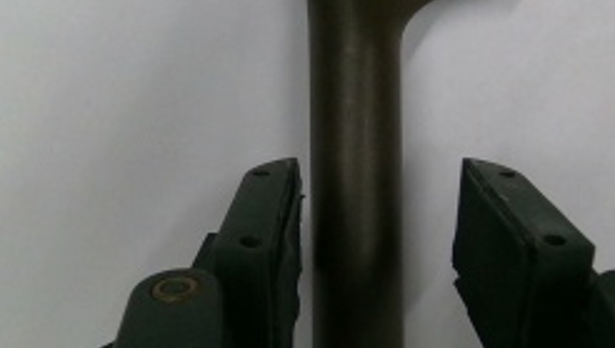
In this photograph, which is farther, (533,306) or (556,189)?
(556,189)

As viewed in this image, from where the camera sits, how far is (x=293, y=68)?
4.87 inches

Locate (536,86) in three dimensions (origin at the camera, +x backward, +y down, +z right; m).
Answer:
(-0.120, -0.020, 0.052)

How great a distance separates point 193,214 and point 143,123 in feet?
0.076

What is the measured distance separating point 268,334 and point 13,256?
0.261 ft

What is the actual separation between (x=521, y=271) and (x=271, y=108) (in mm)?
69

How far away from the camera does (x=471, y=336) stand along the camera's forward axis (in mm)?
121

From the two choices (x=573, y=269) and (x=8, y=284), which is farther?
(x=8, y=284)

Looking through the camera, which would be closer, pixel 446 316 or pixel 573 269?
pixel 573 269

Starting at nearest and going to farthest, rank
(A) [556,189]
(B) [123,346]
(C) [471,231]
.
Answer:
1. (B) [123,346]
2. (C) [471,231]
3. (A) [556,189]

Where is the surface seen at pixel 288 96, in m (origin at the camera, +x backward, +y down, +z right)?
(-0.124, -0.017, -0.004)

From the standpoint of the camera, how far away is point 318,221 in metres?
0.108

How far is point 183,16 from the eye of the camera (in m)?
0.125

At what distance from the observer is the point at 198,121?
12.5 cm

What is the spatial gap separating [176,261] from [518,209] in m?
0.077

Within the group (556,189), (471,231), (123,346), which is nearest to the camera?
(123,346)

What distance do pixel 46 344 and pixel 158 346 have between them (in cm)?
8.1

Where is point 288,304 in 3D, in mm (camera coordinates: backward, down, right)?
(-89, 22, -3)

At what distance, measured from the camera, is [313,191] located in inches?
4.31

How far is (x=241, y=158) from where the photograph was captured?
124mm

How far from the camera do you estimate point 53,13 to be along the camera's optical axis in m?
0.127

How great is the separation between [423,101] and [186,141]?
54 millimetres

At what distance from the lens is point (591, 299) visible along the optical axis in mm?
70
